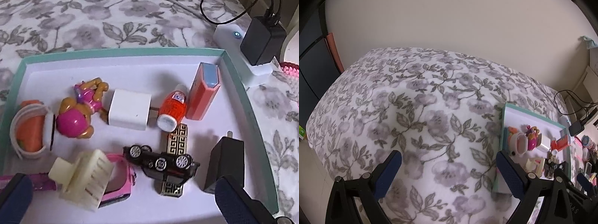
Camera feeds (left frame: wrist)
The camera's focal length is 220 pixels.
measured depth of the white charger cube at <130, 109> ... 9.3 in
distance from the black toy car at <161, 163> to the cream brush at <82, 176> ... 2.7 in
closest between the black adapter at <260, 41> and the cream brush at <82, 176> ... the cream brush
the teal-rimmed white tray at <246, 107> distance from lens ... 9.6 in
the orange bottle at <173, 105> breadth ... 1.1 in
